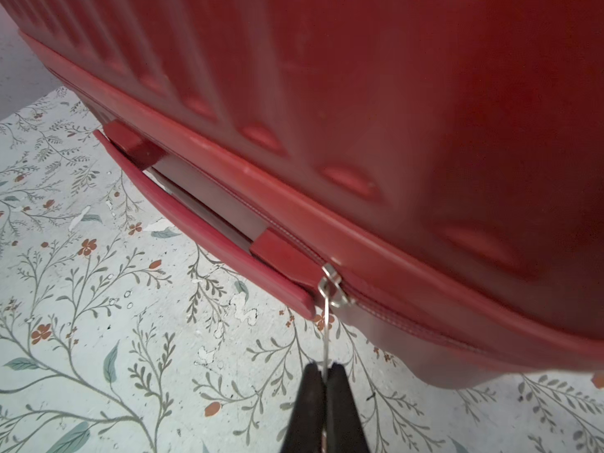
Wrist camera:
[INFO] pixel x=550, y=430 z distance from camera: 15.1 cm.
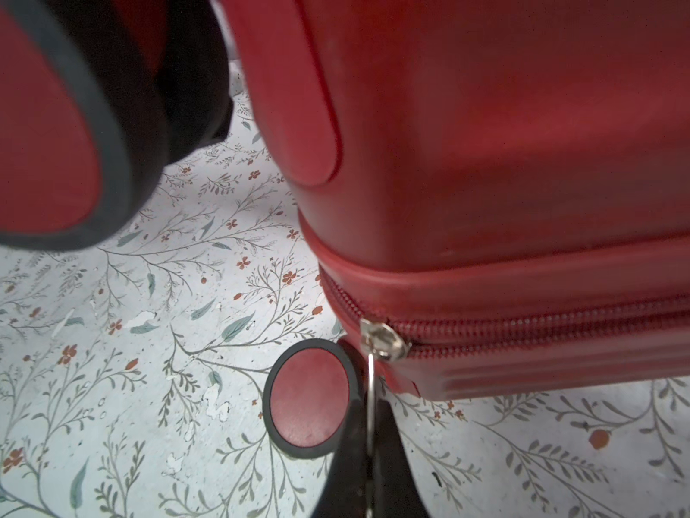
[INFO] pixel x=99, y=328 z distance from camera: 31.0 cm.
